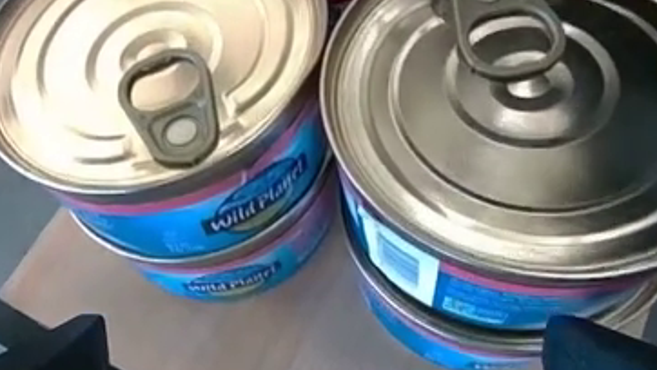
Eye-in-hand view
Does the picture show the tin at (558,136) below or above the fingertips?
Above.
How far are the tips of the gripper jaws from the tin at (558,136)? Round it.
Approximately 6 cm.
